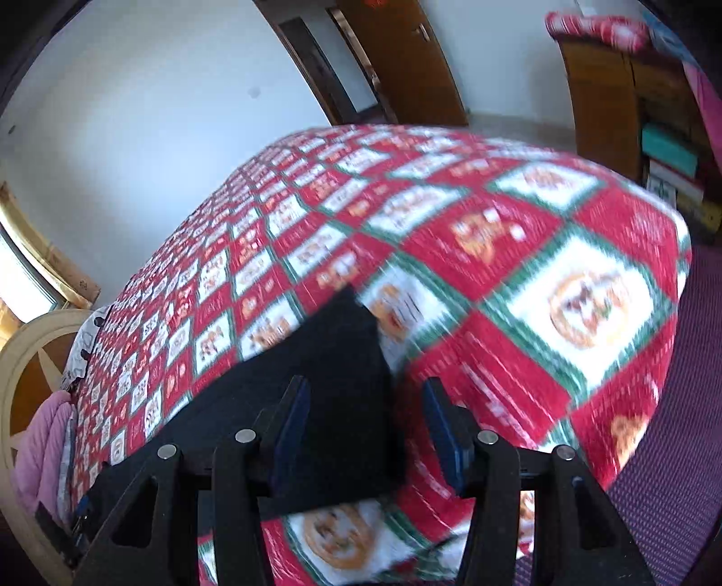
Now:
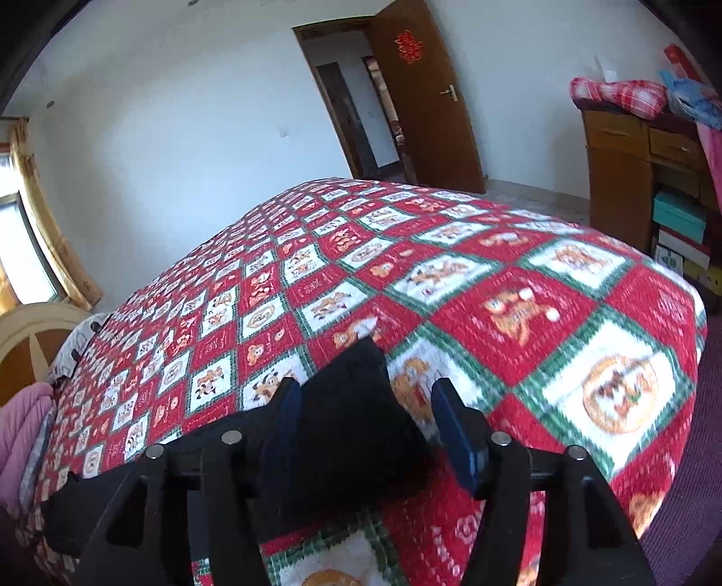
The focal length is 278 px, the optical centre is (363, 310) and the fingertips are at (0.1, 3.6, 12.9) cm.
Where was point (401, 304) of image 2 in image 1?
[376, 238]
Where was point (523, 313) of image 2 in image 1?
[488, 233]
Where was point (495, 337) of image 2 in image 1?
[461, 258]
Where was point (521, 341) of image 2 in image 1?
[486, 260]
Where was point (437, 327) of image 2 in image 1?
[407, 254]
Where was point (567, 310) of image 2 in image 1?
[533, 228]
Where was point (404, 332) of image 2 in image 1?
[378, 262]
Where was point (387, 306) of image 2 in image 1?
[363, 242]
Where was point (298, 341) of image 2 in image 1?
[285, 287]
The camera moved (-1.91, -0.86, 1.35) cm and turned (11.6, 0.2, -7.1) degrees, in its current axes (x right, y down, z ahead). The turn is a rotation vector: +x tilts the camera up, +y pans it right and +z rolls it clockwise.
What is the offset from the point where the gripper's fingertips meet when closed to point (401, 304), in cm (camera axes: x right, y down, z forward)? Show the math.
In image 1: (376, 238)
Lens distortion: small
With the camera's turn undone = (376, 238) rotated by (-11.6, -0.2, 7.1) degrees = (380, 298)
Parallax in x = 380 - 401 = -21 px
Pixels from centre = 380 - 363 = 17 px
Depth = (focal length * move right - pixels from centre * move ahead) / parallax = (278 * (-1.91) - 17 * 1.35) / (-21) = (-530.98 - 22.95) / (-21) = -553.93 / (-21) = 26.4 cm
Right of the camera = (x - centre x) * depth / focal length = (401 - 363) * 26.4 / 278 = 3.6 cm
Down from the camera = (y - centre y) * depth / focal length = (304 - 310) * 26.4 / 278 = -0.6 cm
Offset = (right, down, depth) - fingertips = (3.6, -0.6, 26.4) - (0.1, 3.6, 12.9) = (3.5, -4.2, 13.5) cm
Would the fingertips close on that exact spot? no
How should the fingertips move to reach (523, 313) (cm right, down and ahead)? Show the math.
In image 1: (488, 233)
Lens distortion: too large to triangulate
Depth ≈ 16.7 cm
Right of the camera ≈ 10.9 cm
Down from the camera ≈ 0.2 cm
Offset = (right, down, depth) - fingertips = (10.9, 0.2, 16.7) - (0.1, 3.6, 12.9) = (10.8, -3.4, 3.8) cm
Would the fingertips close on that exact spot? no
